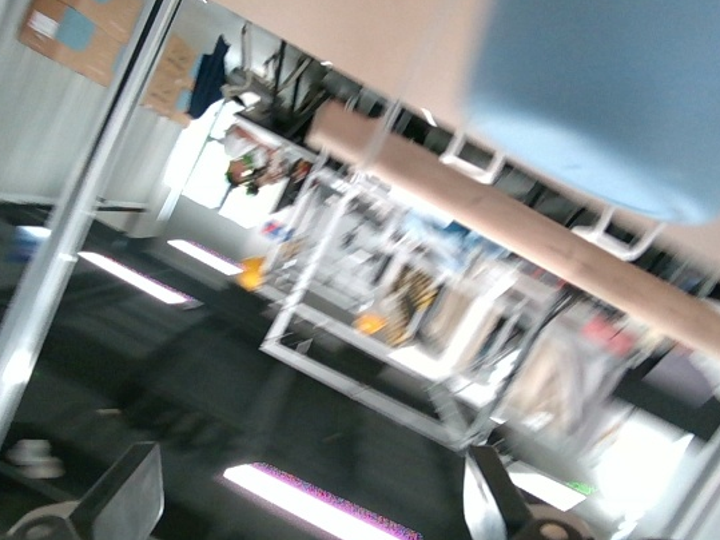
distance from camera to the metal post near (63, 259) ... 0.768 metres
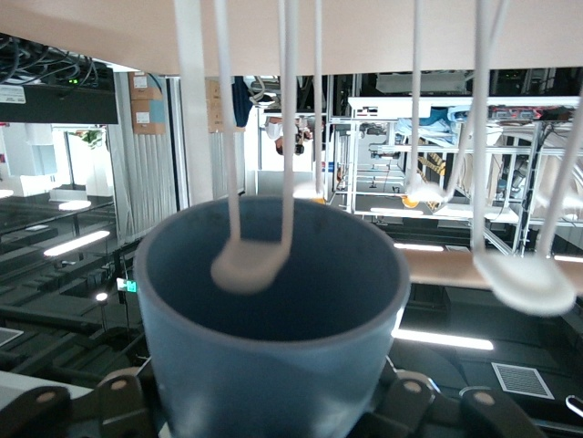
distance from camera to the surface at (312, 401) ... 0.087 metres
